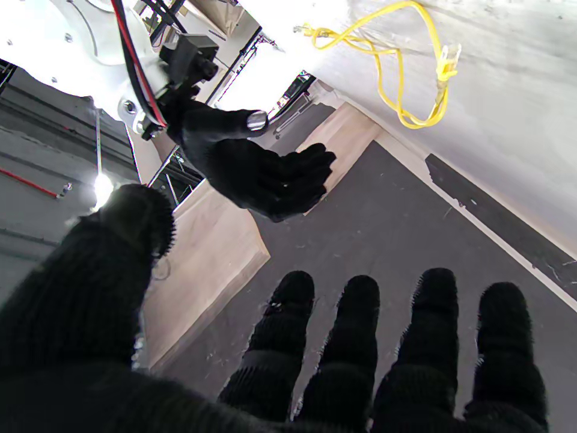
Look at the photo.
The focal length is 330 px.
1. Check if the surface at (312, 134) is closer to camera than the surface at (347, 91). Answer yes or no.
No
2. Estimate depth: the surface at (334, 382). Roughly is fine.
~10 cm
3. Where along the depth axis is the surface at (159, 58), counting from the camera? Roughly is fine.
~31 cm
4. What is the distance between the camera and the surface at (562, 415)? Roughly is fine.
~45 cm
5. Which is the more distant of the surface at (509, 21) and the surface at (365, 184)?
The surface at (365, 184)
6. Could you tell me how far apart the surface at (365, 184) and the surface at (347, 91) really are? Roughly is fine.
~23 cm
